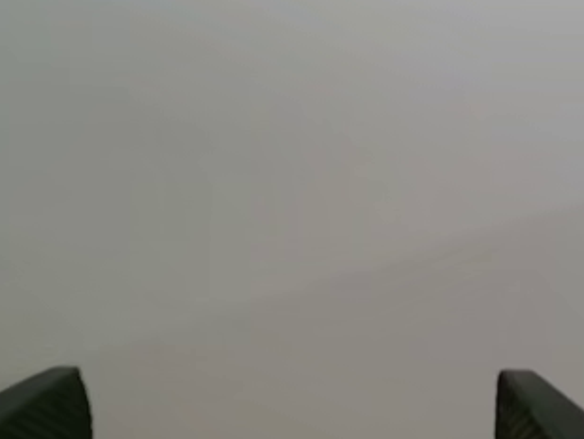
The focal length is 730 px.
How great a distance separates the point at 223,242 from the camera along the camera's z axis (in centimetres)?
45.1

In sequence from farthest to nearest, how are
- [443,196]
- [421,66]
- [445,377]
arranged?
[445,377], [443,196], [421,66]

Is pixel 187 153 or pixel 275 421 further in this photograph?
pixel 275 421

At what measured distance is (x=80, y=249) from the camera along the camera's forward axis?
0.466 meters

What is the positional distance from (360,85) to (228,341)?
0.190 metres

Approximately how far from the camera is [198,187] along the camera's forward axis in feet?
1.436

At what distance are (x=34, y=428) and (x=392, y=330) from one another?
1.245ft

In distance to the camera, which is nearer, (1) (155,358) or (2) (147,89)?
(2) (147,89)

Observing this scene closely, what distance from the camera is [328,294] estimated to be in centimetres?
46.0

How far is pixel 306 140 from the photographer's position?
0.418 meters

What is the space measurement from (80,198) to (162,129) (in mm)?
70

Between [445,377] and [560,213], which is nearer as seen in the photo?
[560,213]

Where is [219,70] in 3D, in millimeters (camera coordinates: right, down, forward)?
(-39, -82, 407)

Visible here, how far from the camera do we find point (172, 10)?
39.6cm

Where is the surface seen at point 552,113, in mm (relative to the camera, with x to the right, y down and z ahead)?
(147, -60, 397)

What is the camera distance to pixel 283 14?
1.279 feet

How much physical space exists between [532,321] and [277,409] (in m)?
0.181

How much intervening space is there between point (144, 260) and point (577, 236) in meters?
0.265

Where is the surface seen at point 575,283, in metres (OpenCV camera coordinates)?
(0.177, 0.040, 0.441)

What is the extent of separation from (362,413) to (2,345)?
9.54 inches

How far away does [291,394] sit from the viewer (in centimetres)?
49.6

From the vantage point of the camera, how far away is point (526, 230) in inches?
16.86

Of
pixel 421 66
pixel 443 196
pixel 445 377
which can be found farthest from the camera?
pixel 445 377
